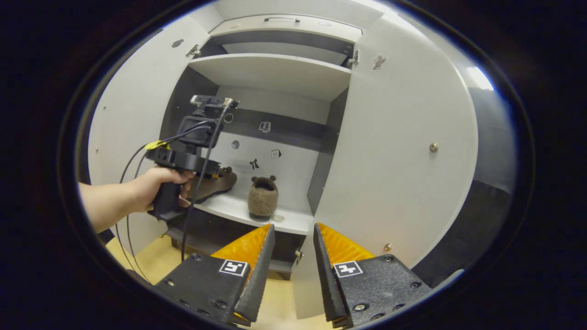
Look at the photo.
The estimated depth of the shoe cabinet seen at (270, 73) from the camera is 368 mm.
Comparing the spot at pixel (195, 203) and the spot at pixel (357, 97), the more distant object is the spot at pixel (195, 203).
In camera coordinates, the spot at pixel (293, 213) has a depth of 418 mm.
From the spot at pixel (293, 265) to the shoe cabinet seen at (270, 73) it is 678 mm.
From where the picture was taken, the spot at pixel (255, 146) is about 572 mm away.
